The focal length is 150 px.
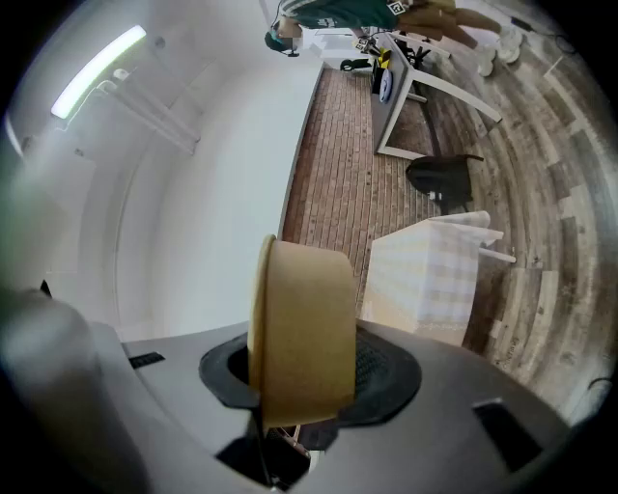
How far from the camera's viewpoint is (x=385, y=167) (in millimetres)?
1157

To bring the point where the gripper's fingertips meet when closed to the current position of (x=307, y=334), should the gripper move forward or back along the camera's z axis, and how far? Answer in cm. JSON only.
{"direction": "back", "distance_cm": 3.8}

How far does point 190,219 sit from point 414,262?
1.811 metres

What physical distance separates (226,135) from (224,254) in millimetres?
1361

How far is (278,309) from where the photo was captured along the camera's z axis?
7.1 cm

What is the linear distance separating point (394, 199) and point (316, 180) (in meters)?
0.701

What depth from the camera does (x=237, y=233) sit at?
114.4cm

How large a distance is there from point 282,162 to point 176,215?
52.87 inches

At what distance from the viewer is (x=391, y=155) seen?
1157mm

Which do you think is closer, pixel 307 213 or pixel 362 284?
pixel 362 284

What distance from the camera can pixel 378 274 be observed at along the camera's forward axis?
0.753 m

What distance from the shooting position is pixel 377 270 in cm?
77.9

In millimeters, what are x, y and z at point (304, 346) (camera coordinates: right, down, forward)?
(-3, 52, 65)

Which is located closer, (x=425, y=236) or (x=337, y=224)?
(x=425, y=236)

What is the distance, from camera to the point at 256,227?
1.122 meters

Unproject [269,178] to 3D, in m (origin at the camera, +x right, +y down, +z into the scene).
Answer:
(-0.342, -0.570, 1.150)

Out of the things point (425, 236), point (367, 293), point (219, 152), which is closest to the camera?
point (425, 236)

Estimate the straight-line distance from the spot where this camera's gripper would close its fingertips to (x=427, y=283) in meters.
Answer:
0.422

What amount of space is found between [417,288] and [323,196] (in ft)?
3.352

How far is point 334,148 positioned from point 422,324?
1.482m

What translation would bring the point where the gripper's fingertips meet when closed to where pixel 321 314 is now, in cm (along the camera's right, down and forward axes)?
(1.3, -1.5, -3.1)

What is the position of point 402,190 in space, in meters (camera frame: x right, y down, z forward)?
(0.808, -0.482, 1.119)

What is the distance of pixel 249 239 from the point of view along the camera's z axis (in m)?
1.121

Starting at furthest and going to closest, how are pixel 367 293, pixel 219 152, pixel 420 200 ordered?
pixel 219 152
pixel 420 200
pixel 367 293

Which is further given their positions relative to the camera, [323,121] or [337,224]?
[323,121]

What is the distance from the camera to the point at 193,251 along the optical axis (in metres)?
1.207

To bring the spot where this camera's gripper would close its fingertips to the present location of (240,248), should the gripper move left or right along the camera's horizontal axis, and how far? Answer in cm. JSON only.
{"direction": "left", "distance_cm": 55.9}
